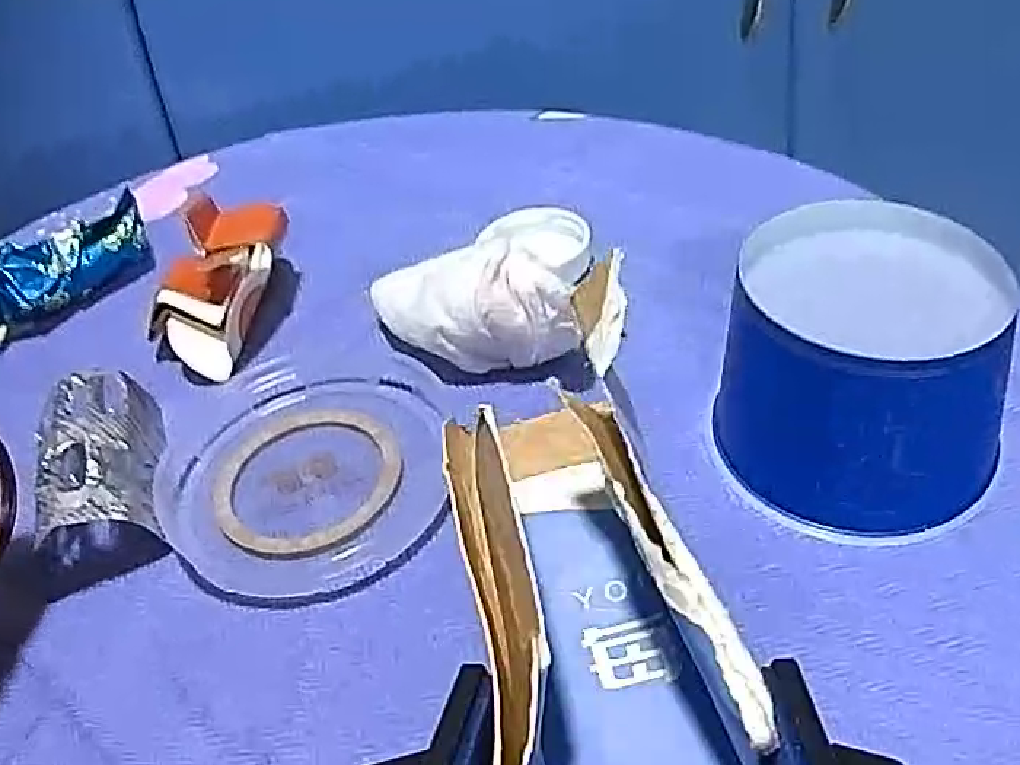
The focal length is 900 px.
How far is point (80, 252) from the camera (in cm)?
30.9
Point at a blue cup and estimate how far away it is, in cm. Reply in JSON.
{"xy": [875, 319], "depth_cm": 19.5}
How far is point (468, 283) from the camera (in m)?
0.259
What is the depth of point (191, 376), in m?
0.278
